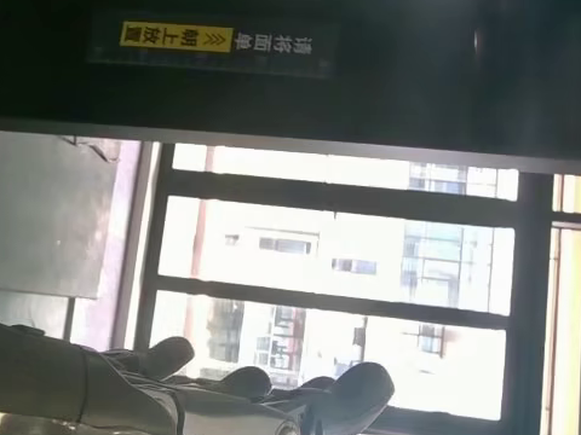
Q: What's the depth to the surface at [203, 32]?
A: approx. 44.1 centimetres
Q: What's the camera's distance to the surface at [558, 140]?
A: approx. 41.5 centimetres
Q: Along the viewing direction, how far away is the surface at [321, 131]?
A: approx. 42.3 centimetres
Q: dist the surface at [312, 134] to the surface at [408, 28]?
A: approx. 11.5 centimetres
